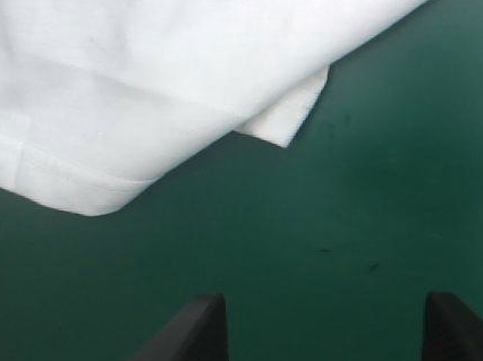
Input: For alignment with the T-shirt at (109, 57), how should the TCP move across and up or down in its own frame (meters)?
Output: left 0.077m and up 0.045m
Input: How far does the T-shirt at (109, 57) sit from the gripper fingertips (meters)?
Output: 0.139m
